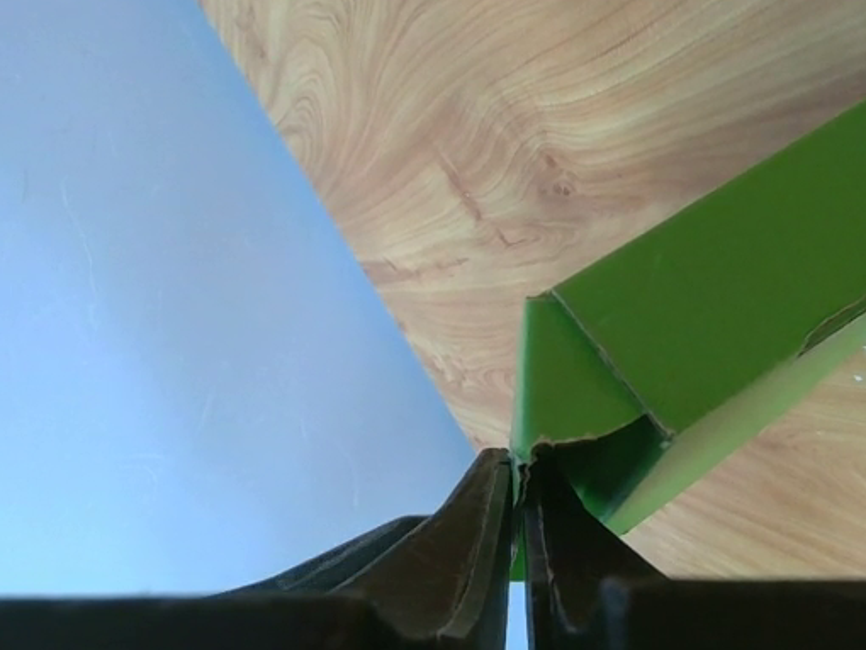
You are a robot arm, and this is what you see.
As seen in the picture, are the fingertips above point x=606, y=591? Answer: yes
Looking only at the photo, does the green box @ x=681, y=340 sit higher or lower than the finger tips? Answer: higher
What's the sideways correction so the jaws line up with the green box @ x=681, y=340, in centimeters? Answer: right 2.7 cm
